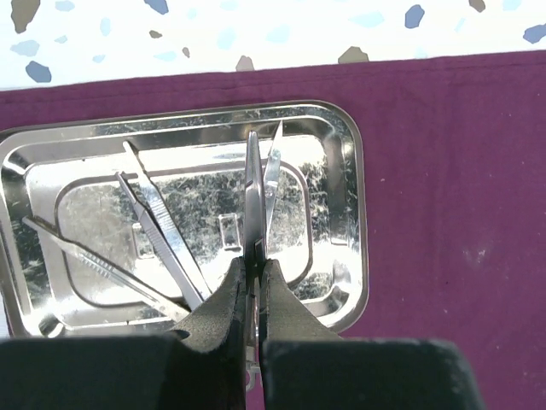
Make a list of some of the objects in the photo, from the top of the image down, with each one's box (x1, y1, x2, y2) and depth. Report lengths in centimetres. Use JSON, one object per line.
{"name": "purple cloth", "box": [0, 52, 546, 410], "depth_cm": 23.1}
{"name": "metal tray", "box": [0, 102, 368, 337], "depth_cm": 21.6}
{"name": "silver scalpel", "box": [264, 120, 283, 237], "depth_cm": 22.3}
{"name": "silver scalpel", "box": [123, 141, 212, 300], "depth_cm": 22.5}
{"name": "silver scalpel", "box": [115, 173, 204, 311], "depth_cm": 22.8}
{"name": "silver scalpel", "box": [22, 217, 189, 322], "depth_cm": 23.5}

